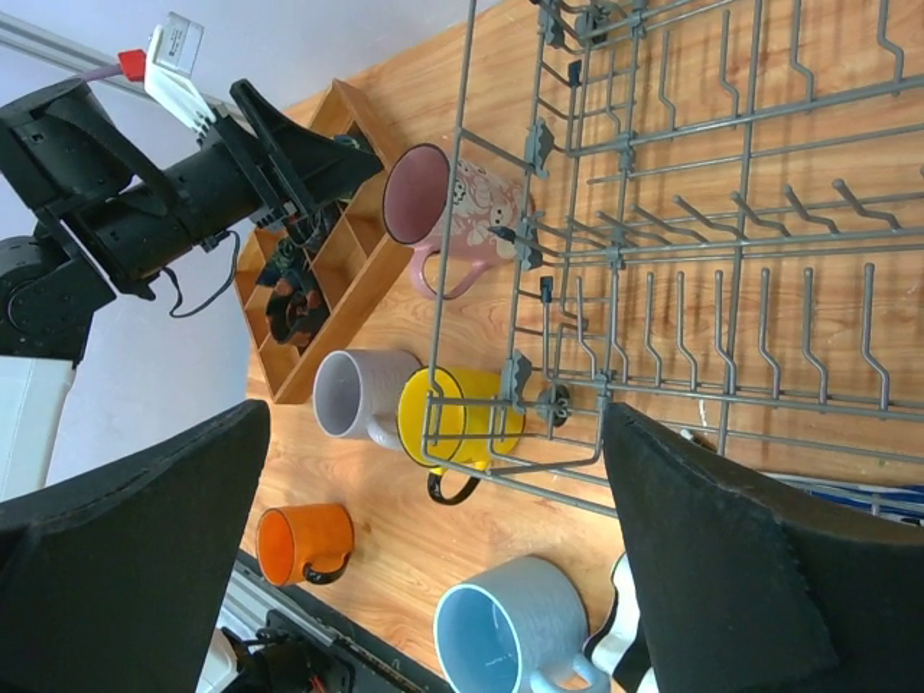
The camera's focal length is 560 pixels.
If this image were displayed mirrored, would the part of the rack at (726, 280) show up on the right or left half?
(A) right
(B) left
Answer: (B)
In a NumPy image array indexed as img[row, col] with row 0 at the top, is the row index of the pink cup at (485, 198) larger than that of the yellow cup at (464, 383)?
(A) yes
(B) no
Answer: (B)
